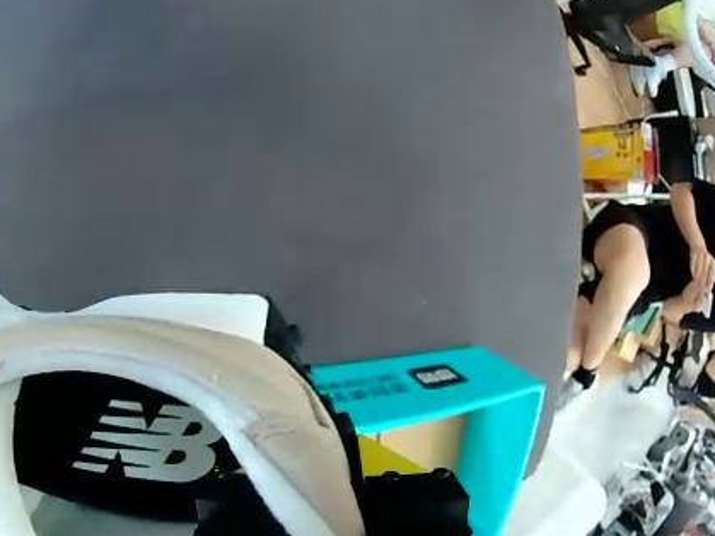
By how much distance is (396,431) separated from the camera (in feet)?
1.504

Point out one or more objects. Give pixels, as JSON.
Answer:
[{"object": "beige sneaker", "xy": [135, 395]}]

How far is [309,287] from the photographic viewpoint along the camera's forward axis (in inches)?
15.73

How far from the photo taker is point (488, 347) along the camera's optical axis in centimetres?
49.7

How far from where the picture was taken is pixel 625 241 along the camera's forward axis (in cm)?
74.8

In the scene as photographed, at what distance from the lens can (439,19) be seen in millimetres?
408

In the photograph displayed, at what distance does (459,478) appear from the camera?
0.499m

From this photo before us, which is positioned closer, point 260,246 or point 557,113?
point 260,246

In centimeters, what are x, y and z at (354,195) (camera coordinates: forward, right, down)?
(40.2, -0.3, -8.2)

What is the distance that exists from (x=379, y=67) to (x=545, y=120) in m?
0.285

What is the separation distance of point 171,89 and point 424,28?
0.325 meters

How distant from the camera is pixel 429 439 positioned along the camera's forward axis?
1.573 ft

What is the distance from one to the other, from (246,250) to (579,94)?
77.27 inches

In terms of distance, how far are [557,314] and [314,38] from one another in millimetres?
546

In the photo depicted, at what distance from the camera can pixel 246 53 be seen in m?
0.340

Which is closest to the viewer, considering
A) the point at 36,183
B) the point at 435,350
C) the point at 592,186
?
the point at 36,183

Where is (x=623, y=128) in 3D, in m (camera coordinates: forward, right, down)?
(1.232, 1.223, -0.663)

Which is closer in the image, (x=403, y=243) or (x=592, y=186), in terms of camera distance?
(x=403, y=243)
